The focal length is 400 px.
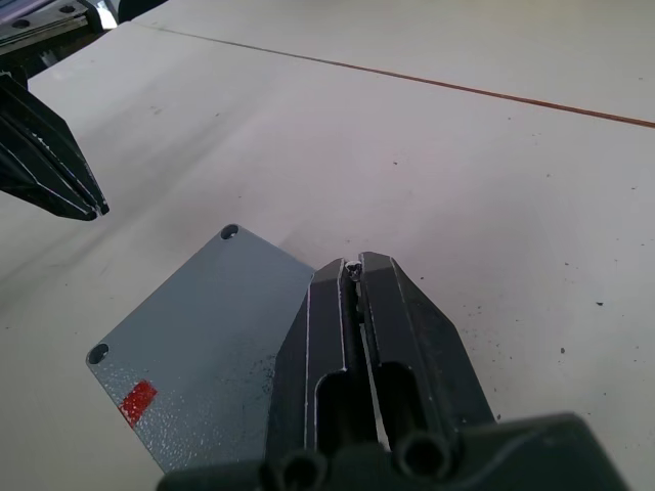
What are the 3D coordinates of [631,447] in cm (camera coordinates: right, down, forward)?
(9.6, 6.5, 12.5)

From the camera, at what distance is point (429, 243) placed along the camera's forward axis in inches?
7.26

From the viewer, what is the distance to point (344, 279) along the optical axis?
0.096 metres

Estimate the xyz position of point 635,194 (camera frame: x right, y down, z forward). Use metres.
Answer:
(0.146, -0.023, 0.188)

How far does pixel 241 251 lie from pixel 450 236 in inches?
3.89

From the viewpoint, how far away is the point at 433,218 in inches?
7.63

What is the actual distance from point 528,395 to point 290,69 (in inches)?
10.91

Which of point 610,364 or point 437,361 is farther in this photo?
point 610,364

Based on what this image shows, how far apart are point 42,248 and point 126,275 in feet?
0.208

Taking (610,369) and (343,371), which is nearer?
(343,371)

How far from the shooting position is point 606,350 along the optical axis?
14.4 cm

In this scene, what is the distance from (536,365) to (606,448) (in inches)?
1.20

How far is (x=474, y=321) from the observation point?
158 mm

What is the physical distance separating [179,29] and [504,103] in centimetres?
33.5

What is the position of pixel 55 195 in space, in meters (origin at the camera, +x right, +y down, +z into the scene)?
(-0.099, -0.017, 0.144)

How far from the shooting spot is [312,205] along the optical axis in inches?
8.28

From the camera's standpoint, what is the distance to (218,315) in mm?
123

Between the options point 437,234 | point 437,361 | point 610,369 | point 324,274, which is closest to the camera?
point 437,361

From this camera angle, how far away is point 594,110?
0.230 metres

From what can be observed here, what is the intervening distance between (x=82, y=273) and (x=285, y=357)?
0.179 meters

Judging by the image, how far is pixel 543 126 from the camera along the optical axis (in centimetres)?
22.7

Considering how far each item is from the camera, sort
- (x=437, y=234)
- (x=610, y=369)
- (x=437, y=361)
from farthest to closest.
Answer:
(x=437, y=234) → (x=610, y=369) → (x=437, y=361)
